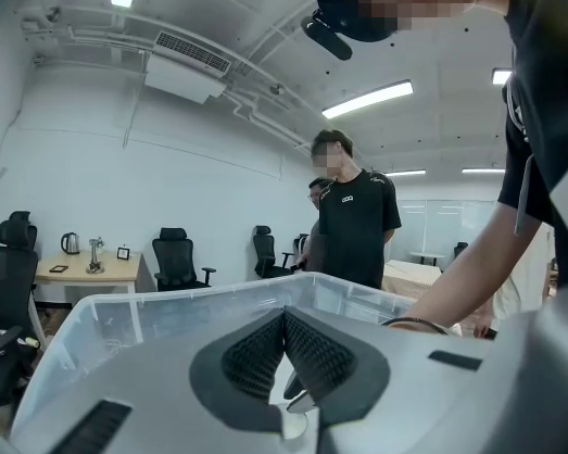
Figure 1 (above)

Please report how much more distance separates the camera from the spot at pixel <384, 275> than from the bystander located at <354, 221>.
0.86 meters
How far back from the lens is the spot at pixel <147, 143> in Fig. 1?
1.61 meters
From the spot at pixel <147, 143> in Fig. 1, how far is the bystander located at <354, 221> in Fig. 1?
2.50 meters
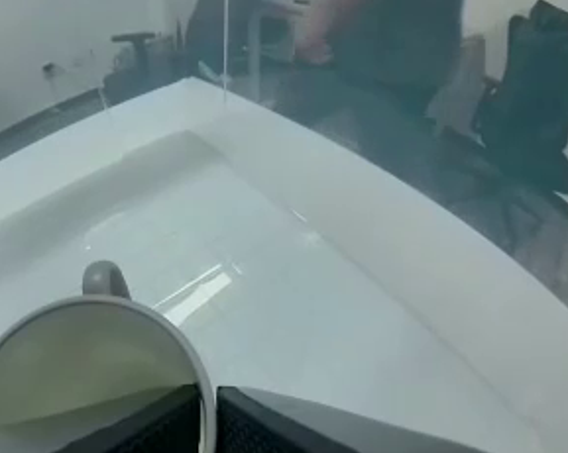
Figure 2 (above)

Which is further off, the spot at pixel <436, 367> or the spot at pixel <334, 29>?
the spot at pixel <334, 29>
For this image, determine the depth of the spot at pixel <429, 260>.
0.28 meters
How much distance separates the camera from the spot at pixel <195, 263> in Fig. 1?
2.19 meters
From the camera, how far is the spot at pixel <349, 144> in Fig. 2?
0.37 meters
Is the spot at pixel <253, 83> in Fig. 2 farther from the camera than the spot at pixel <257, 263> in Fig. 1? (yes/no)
no
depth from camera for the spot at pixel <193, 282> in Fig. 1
1.91 meters
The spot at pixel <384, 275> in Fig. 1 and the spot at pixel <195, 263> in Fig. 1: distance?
2.49 meters
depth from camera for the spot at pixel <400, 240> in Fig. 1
4.41 meters
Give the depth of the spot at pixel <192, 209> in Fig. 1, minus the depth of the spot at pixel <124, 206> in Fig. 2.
1.87 meters
